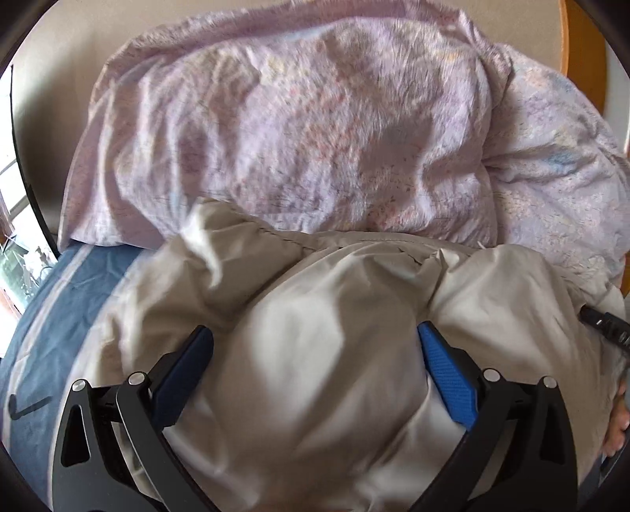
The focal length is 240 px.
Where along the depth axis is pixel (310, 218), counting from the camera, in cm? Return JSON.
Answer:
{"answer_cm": 20.0}
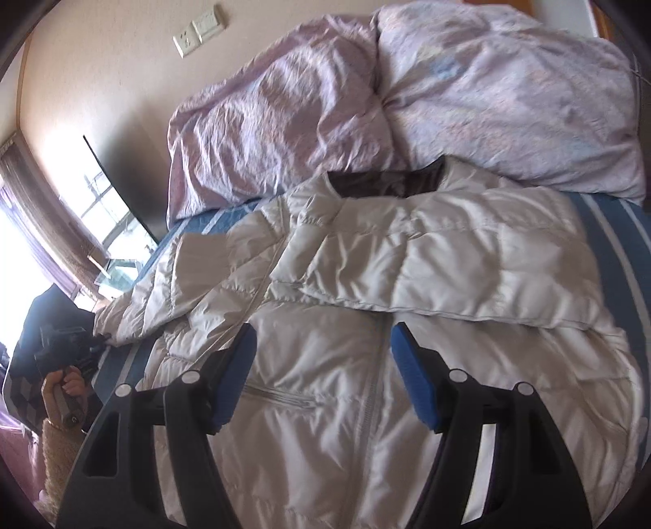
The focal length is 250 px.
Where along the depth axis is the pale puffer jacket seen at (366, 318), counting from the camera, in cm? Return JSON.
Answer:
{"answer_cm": 22.2}
